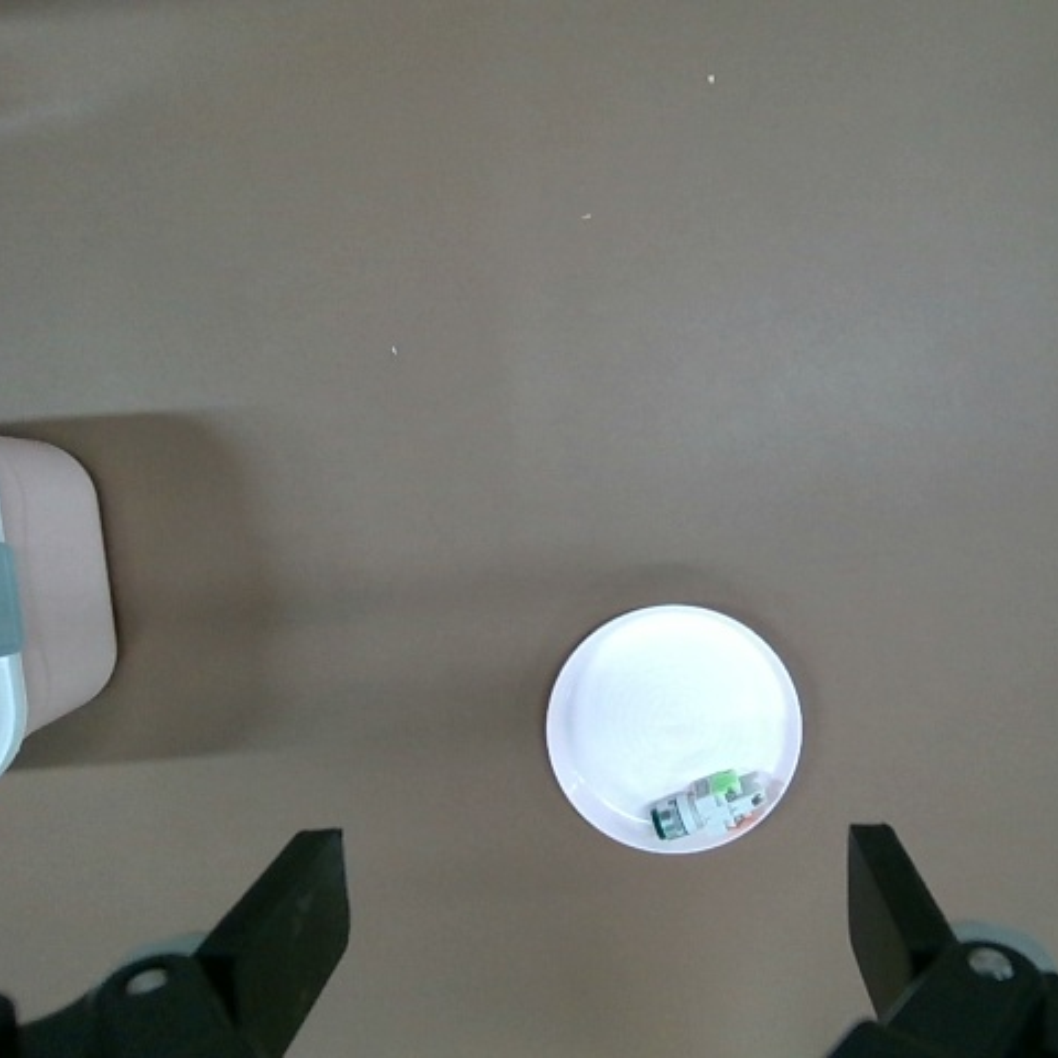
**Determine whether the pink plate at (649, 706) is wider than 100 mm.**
yes

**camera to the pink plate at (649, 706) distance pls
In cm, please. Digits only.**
62.4

